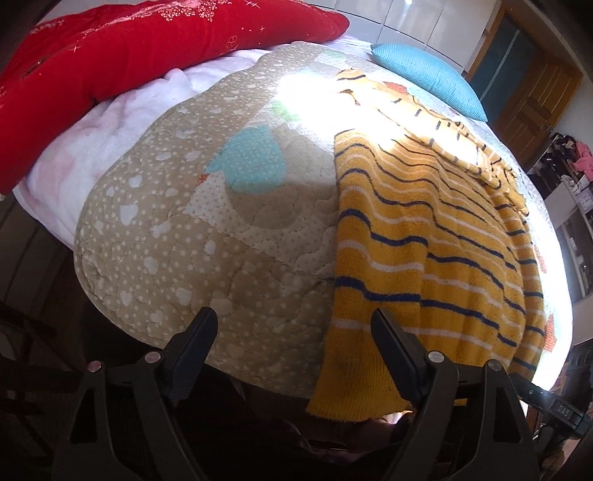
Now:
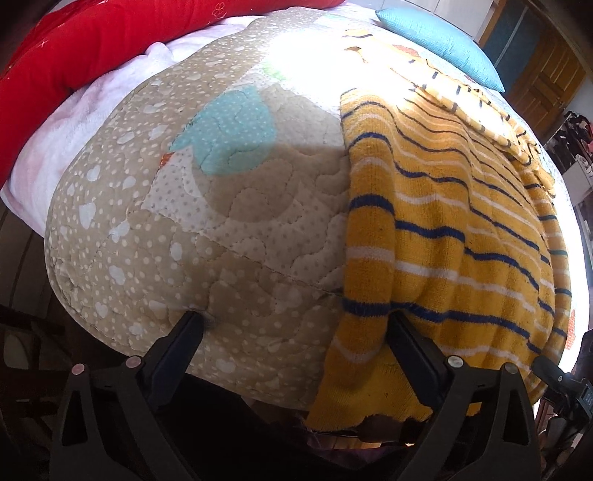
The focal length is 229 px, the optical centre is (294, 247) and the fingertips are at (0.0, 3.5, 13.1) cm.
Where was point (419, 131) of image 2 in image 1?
[396, 166]
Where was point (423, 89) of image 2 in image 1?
[405, 128]
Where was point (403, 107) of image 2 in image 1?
[385, 146]
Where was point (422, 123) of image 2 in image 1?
[400, 158]
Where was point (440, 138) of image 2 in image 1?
[414, 170]
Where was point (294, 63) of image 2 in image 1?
[297, 104]
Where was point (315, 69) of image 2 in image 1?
[315, 110]
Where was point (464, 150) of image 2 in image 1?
[434, 179]
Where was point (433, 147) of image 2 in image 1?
[407, 179]
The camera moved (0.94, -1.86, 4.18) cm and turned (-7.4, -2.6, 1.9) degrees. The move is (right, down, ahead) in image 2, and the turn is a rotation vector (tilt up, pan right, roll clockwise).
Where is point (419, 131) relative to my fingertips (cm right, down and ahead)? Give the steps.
In image 1: (396, 166)
Lens distortion: too large to triangulate
Estimated depth ≈ 14.7 cm
Right of the camera ≈ 10.1 cm
Down from the camera ≈ -9.4 cm
Offset = (right, down, depth) - fingertips = (10.1, -9.4, 14.7) - (0.0, 3.5, 13.1) = (10.1, -12.9, 1.6) cm
If I closed now, would that point be between the fingertips? no
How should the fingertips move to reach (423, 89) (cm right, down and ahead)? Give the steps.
In image 1: (405, 128)
Lens distortion: too large to triangulate
Estimated depth ≈ 18.5 cm
Right of the camera ≈ 15.0 cm
Down from the camera ≈ -18.3 cm
Offset = (right, down, depth) - fingertips = (15.0, -18.3, 18.5) - (0.0, 3.5, 13.1) = (15.0, -21.8, 5.4) cm
If I closed now, would that point be between the fingertips? no
